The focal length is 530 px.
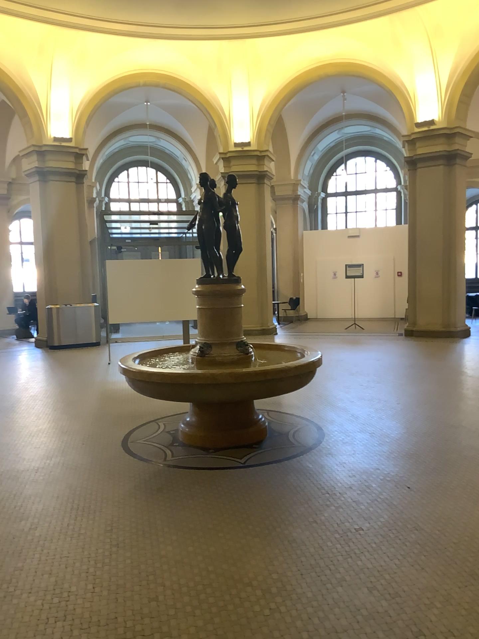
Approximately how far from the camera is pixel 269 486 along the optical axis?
3869 mm

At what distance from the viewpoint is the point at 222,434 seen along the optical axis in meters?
4.85

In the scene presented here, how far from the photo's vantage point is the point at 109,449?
4.77 metres

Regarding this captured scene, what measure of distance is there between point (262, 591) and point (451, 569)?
100cm

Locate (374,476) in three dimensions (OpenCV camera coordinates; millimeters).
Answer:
(1021, 1234, 3977)

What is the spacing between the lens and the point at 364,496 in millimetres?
3645

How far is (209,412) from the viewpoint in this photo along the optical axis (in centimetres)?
489

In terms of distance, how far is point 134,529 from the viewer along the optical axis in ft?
10.7

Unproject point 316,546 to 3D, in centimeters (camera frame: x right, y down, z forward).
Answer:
(44, 133, 300)

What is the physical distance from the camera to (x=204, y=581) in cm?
270

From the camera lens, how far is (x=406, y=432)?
4891 millimetres

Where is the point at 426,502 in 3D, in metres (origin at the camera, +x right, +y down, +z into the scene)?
(1.26, 1.26, 3.53)

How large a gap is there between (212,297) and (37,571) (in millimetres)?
2738

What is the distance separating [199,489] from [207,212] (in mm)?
2464

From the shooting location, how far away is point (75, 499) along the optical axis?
12.2 ft

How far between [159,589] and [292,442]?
2371mm
